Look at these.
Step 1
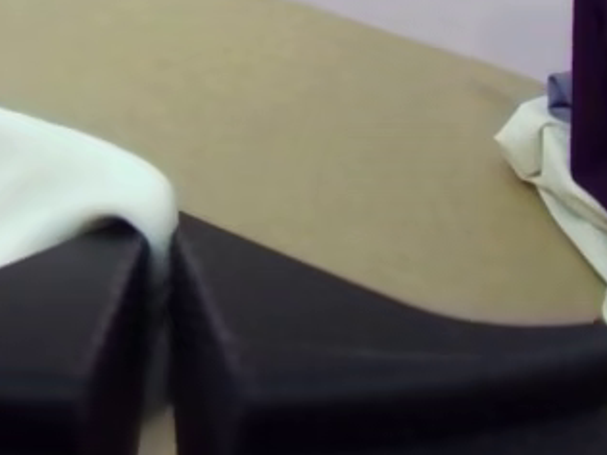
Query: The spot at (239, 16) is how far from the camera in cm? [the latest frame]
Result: 42.7 centimeters
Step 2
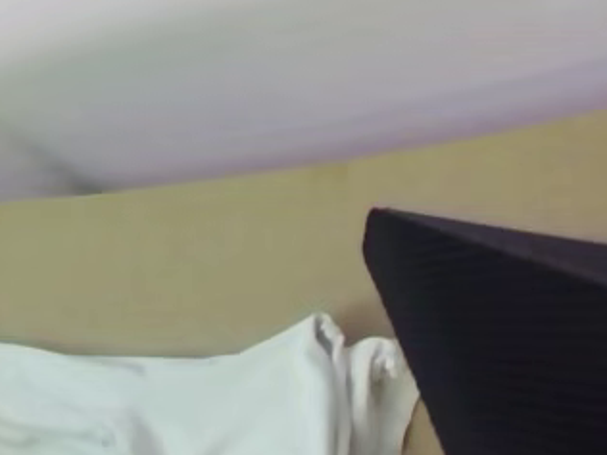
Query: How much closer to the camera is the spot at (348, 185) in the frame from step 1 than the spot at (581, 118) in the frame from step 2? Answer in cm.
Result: 16.2 centimeters
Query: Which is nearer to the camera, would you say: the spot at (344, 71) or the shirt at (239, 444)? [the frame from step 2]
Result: the shirt at (239, 444)
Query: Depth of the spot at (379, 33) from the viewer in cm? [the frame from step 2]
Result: 56.9 centimeters
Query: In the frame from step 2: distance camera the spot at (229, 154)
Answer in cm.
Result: 79.2 centimeters
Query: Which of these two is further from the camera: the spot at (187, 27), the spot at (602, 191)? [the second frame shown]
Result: the spot at (187, 27)
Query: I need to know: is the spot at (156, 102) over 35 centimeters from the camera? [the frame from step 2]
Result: yes
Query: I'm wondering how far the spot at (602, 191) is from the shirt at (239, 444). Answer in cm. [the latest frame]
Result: 33.5 centimeters
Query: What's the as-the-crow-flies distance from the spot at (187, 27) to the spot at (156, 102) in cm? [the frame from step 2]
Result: 13.7 centimeters
